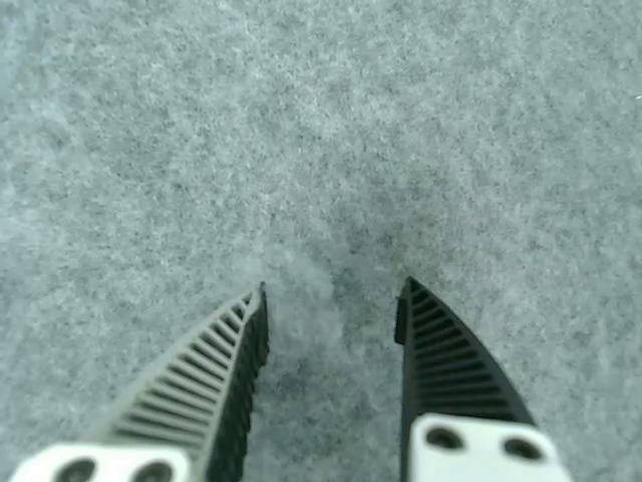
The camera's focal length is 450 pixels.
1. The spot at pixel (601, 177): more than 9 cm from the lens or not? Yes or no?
Yes.
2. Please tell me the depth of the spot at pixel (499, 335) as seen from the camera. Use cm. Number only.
16.5
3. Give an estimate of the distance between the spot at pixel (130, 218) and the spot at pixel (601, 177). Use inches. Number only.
7.0
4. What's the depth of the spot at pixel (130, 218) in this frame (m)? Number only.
0.125
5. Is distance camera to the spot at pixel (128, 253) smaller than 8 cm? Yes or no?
No.
